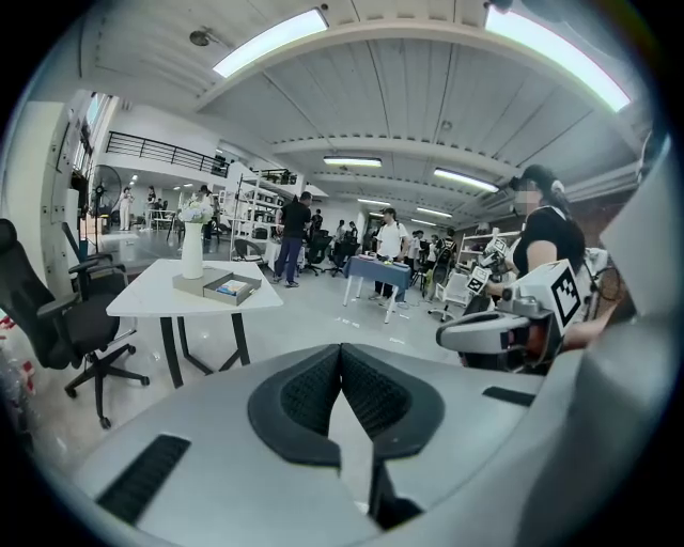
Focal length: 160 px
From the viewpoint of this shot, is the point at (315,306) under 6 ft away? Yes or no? No
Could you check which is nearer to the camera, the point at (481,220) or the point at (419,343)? The point at (419,343)
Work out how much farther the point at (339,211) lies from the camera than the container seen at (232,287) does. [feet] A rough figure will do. 16 ft
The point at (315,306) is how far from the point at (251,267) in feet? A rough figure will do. 5 ft
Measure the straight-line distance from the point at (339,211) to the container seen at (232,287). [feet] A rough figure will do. 17 ft
